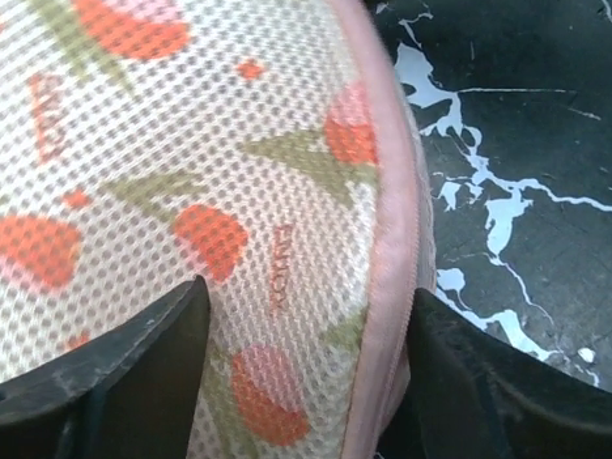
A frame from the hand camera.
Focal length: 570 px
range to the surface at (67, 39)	14.3 cm
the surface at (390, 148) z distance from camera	13.7 cm
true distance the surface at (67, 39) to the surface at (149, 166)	3.8 cm
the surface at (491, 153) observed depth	16.8 cm
